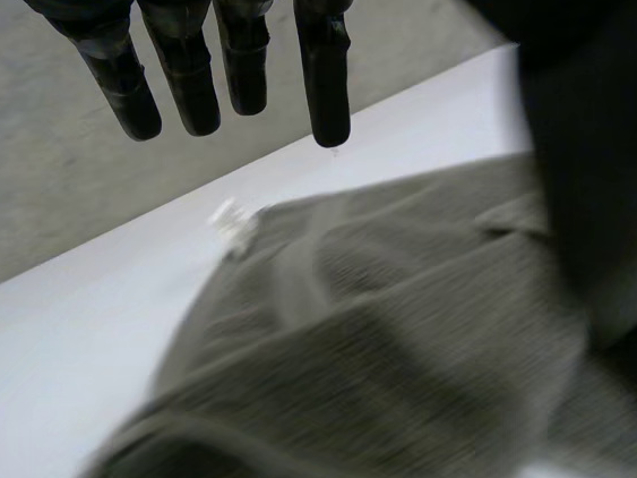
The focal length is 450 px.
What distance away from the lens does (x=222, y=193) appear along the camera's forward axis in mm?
596

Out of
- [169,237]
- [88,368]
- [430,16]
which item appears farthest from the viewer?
[430,16]

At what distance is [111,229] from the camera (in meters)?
0.607

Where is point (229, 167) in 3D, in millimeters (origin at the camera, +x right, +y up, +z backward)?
(-131, 105, -661)

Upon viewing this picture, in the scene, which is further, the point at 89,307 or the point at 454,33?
the point at 454,33

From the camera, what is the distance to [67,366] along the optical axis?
1.158 ft

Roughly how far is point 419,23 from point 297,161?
1.136 ft

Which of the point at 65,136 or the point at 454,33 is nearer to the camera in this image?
the point at 65,136

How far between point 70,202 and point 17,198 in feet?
0.186

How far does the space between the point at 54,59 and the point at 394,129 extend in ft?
1.396

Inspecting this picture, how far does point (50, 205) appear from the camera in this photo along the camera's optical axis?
1.866 ft

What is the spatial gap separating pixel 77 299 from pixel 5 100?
0.842 feet

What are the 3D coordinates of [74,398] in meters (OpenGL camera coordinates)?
(-0.175, -0.114, -0.317)

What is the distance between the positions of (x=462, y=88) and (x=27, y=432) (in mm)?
670

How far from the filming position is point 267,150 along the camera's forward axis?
681 millimetres

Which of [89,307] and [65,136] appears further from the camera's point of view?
[65,136]

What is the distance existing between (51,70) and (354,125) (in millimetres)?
396

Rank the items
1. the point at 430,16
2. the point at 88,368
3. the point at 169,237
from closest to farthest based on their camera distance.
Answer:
the point at 88,368
the point at 169,237
the point at 430,16

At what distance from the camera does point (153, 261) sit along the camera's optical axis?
1.563ft

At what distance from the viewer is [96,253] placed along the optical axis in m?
0.547

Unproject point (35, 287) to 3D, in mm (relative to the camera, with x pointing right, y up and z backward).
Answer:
(-325, -56, -515)

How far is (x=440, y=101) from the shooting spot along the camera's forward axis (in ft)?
2.160

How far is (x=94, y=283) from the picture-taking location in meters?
0.473
